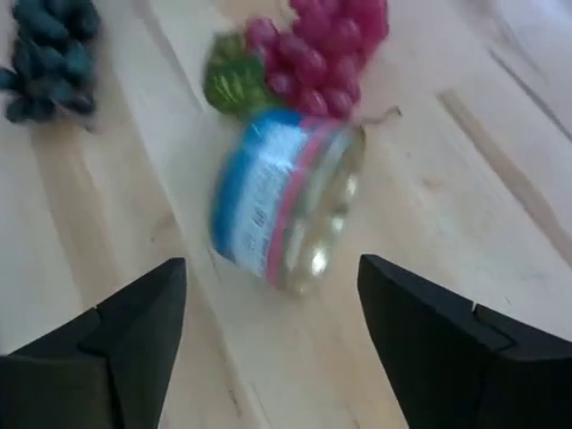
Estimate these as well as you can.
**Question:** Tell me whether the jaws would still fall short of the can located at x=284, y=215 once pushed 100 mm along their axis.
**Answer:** no

